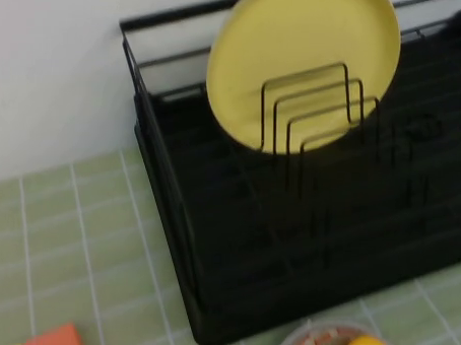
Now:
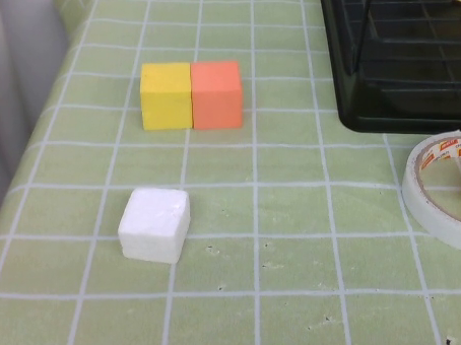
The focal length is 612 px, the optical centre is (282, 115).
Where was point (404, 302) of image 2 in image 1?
out of view
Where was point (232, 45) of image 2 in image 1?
[67, 276]
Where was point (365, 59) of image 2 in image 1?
[203, 271]
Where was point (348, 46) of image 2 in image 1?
[185, 254]
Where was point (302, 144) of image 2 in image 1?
out of view
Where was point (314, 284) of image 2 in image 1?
out of view
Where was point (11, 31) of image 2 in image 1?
out of view
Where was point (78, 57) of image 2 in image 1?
out of view
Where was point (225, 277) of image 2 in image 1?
out of view
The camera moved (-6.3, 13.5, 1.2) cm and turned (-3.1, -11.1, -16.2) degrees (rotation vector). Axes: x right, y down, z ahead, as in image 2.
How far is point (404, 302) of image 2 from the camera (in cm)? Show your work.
Same point in image 1: out of view, so can't triangulate
Depth ≈ 36.4 cm
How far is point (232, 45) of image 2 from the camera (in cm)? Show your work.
Same point in image 1: (67, 276)
Lens distortion: small
Corrected for the turn = (67, 276) rotated by (3.1, 11.1, 16.2) degrees = (164, 188)
Parallax in y = 188 - 45 = 143 px
Pixels from centre = 188 - 115 = 73 px
Depth = (focal length × move down - pixels from centre × move ahead) / parallax = (612 × 13.5 - 73 × 1.2) / 143 = (8262 - 87.6) / 143 = 8174.4 / 143 = 57.2 cm
